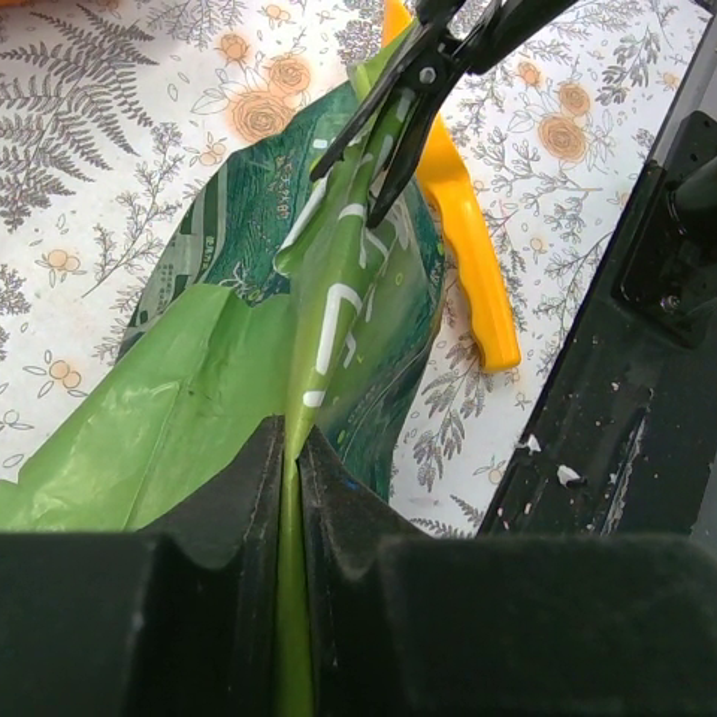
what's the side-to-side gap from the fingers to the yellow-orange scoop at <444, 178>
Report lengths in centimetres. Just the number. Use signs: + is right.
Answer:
8.4
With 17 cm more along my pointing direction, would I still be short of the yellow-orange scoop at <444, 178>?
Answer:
Yes
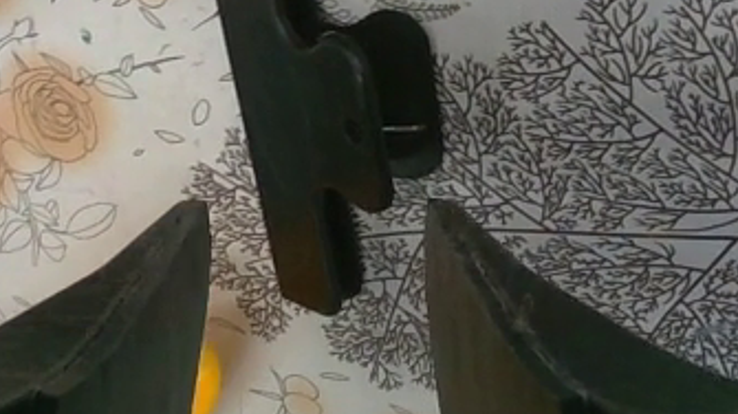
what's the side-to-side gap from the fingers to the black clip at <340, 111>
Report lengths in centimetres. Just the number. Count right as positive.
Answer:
0.4
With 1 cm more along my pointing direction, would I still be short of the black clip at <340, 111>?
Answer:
Yes
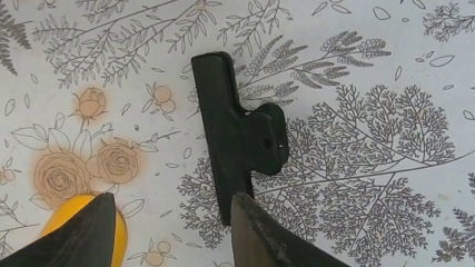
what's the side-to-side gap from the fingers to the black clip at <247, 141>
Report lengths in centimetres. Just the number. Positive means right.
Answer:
3.9
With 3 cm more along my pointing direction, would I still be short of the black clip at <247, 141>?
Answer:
Yes
